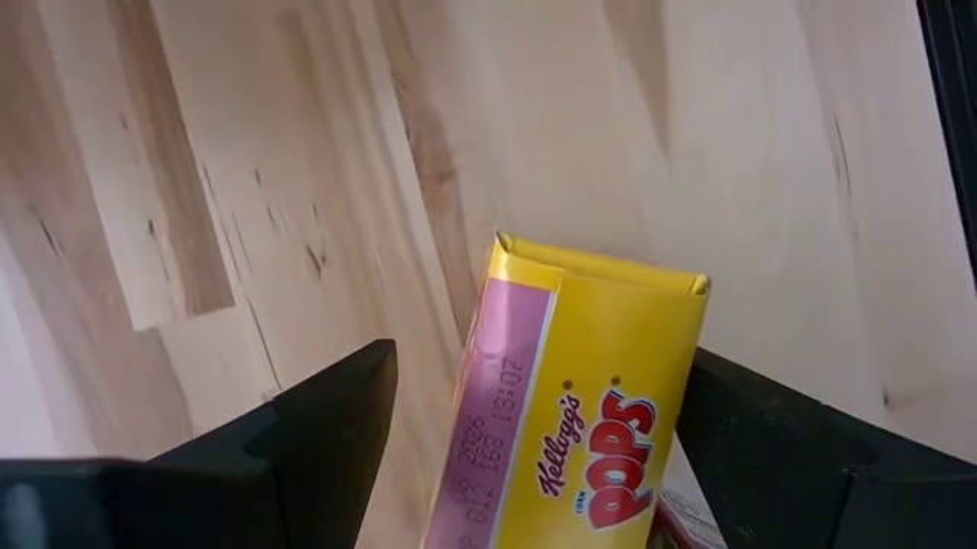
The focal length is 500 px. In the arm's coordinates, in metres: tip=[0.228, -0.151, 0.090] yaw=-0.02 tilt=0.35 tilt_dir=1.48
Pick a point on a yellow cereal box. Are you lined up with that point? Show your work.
Yellow cereal box: pixel (588, 321)
Going straight down, the gripper lands at: (537, 365)
Offset right in the picture ≈ 0.006 m
Offset up in the picture ≈ 0.012 m
Picture right, in the arm's axes = (cos(yaw), sin(yaw)) = (cos(-0.02), sin(-0.02)) = (1.000, -0.020)
Picture up, in the arm's axes = (-sin(yaw), cos(yaw)) = (0.020, 1.000)
Move = offset right × picture right + offset up × picture up = 0.006 × (1.000, -0.020) + 0.012 × (0.020, 1.000) = (0.006, 0.012) m
Target = tip + move = (0.228, -0.151) + (0.006, 0.012) = (0.234, -0.139) m
Distance to move = √(0.006² + 0.012²) = 0.013 m
Lined up (within 0.02 m)? 0.013 < 0.02, so yes
